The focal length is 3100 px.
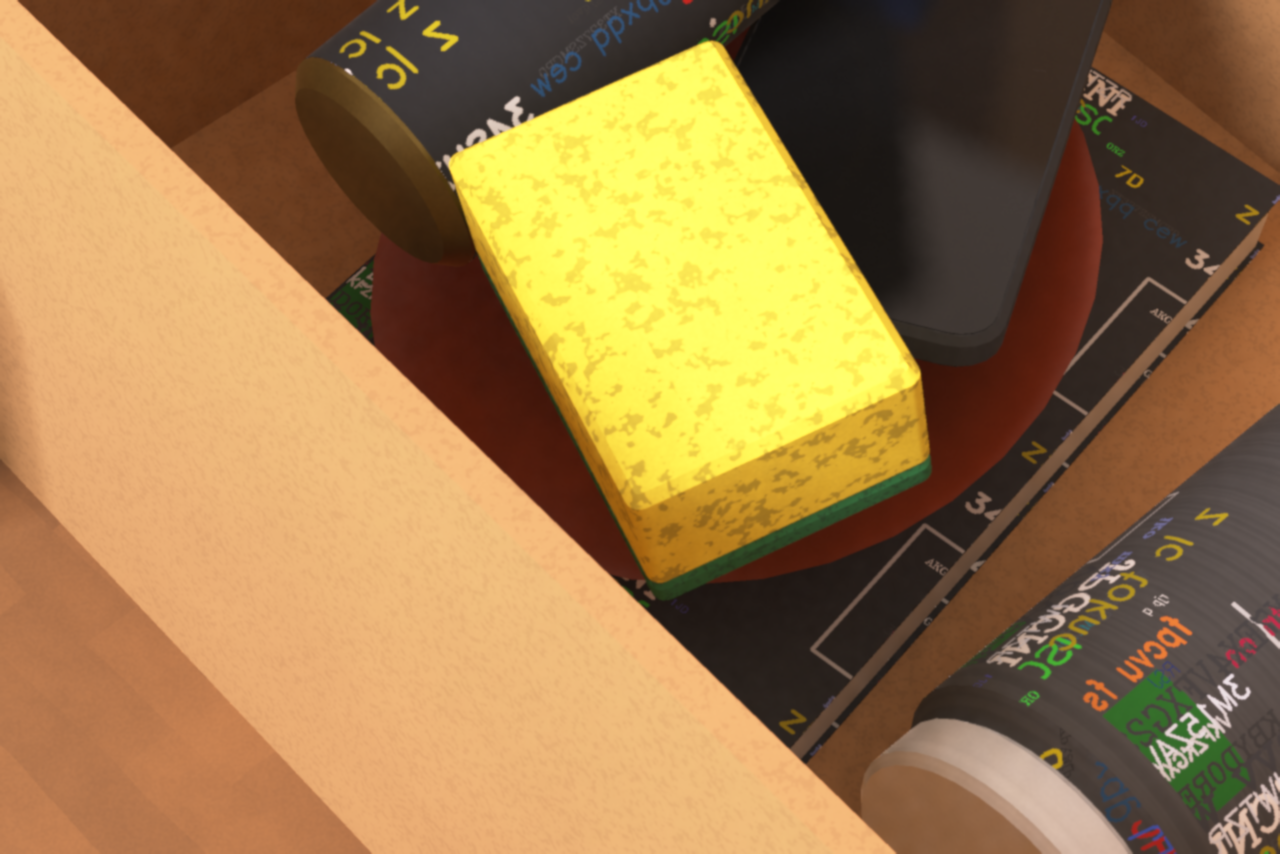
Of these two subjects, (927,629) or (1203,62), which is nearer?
(927,629)

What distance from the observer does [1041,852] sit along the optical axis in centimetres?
58.4

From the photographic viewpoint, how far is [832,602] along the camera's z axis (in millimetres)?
672

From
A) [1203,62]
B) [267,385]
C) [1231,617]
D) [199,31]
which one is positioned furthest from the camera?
[1203,62]

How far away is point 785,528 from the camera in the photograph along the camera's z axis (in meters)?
0.574

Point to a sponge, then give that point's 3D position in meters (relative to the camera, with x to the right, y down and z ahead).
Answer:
(694, 319), at (0.010, -0.020, 0.563)

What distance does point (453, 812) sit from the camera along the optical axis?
604 mm

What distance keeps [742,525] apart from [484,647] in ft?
0.181

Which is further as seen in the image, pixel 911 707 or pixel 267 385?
pixel 911 707

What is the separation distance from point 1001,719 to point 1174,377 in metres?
0.165

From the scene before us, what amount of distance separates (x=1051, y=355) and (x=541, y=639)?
17.6 cm

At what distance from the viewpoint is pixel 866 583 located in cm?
67.6

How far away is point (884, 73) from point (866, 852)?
236mm

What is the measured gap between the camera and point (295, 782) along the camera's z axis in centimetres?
66.7

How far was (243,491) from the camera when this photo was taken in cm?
59.3

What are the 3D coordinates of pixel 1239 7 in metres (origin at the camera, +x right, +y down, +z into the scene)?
(0.146, -0.102, 0.756)

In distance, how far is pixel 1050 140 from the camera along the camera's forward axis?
0.653 metres

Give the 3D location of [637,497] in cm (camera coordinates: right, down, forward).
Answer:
(0.0, 1.2, 54.6)
